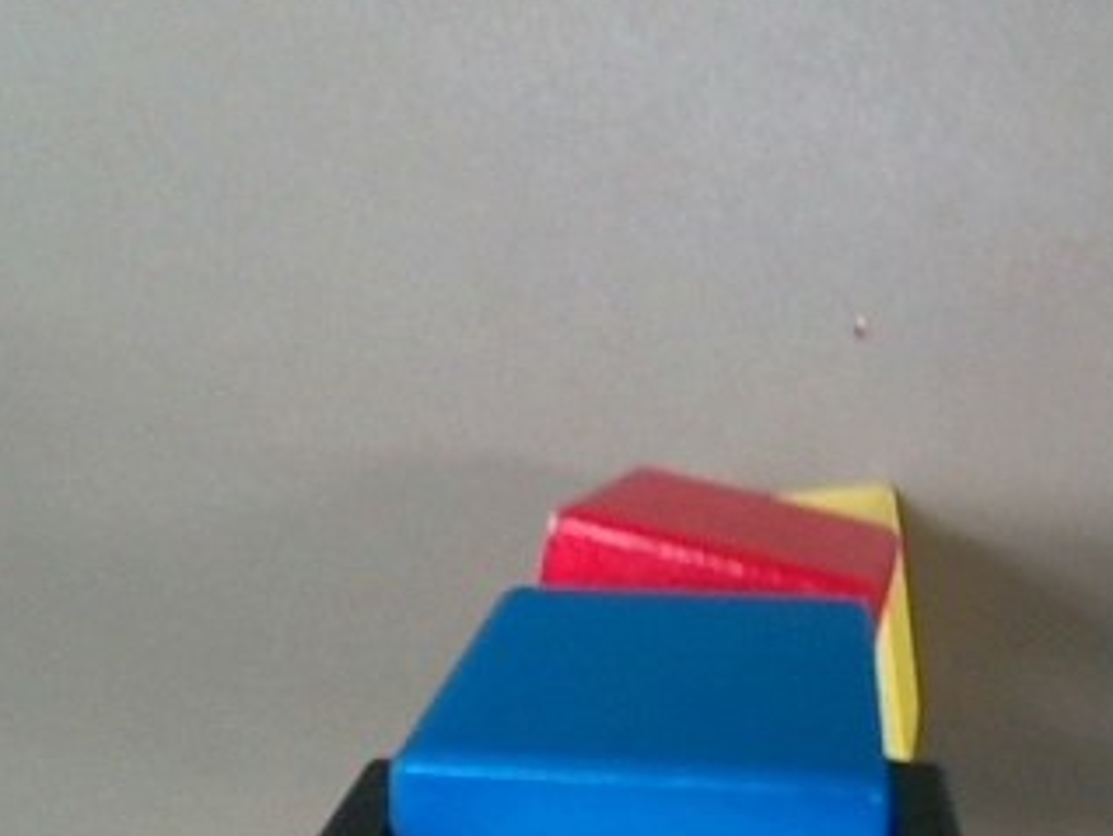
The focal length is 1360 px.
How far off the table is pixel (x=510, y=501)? 0mm.
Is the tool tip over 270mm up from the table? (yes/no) No.
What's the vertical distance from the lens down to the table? 291mm.
